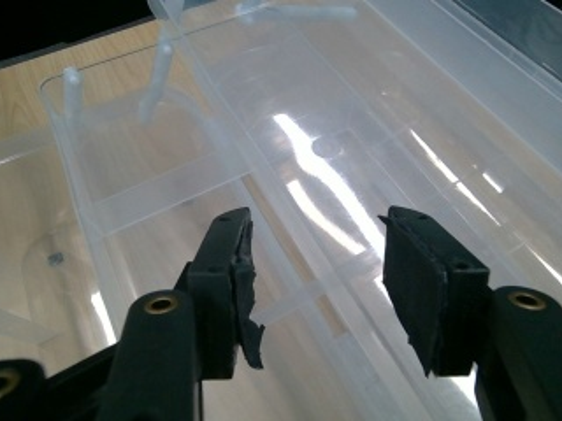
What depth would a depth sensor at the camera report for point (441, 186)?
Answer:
0.358 metres.
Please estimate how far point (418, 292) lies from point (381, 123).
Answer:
0.348 metres.
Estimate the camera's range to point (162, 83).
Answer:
0.438 metres.
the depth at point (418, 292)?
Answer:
0.079 metres.
